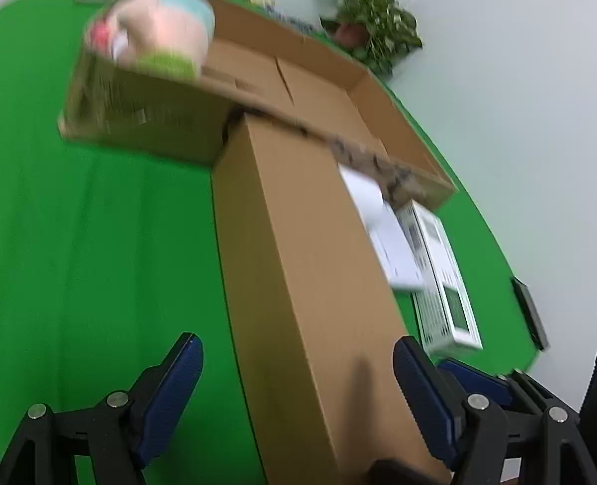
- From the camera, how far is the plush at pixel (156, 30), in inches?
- About 5.8 in
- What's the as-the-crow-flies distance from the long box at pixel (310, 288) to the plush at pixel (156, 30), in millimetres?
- About 188 mm
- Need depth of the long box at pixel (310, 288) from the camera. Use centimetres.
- About 14.2 cm
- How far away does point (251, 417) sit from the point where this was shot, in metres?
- About 0.144 m
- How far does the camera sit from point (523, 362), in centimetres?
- About 39.5 cm
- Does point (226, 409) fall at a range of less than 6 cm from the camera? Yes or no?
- No
